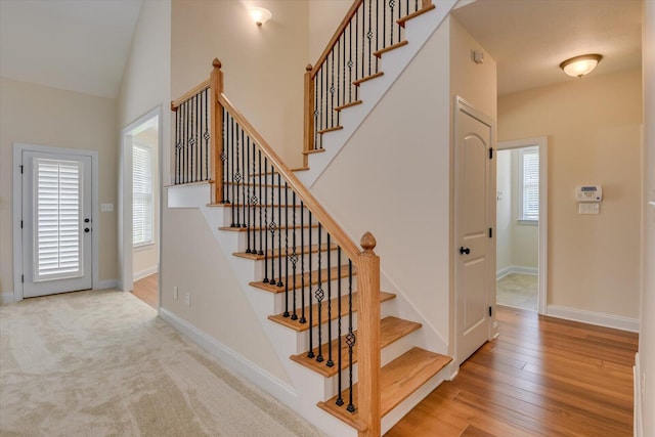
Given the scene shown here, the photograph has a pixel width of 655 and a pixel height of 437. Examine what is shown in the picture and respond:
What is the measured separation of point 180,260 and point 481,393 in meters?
2.98

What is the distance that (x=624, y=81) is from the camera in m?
3.45

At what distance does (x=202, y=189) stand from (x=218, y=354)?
1.49 meters

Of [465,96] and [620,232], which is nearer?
[465,96]

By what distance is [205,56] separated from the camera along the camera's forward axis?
12.6ft

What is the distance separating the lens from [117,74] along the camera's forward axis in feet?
15.8

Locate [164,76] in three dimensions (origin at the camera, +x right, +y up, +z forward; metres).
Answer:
(-1.89, 1.65, 3.71)

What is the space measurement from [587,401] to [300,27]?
5.46 m

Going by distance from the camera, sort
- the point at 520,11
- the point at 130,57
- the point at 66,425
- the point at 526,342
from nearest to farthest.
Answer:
1. the point at 66,425
2. the point at 520,11
3. the point at 526,342
4. the point at 130,57

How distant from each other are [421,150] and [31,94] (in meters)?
5.33

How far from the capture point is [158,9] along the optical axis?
380cm

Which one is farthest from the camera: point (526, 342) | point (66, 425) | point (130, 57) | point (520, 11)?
point (130, 57)

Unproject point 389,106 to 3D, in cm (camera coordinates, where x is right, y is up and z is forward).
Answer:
(54, 97, 278)

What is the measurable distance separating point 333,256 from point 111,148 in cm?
428

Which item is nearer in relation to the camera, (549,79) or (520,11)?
(520,11)

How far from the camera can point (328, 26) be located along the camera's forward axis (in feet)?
15.7

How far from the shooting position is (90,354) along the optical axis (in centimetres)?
285

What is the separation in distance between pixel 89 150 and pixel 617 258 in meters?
7.14

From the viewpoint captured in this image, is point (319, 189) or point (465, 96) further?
point (319, 189)

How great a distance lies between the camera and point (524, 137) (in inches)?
161

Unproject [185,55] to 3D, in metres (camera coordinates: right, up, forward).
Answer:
(-1.62, 1.85, 3.65)

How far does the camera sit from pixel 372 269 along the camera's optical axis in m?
1.69

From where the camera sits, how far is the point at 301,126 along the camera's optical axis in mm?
4918
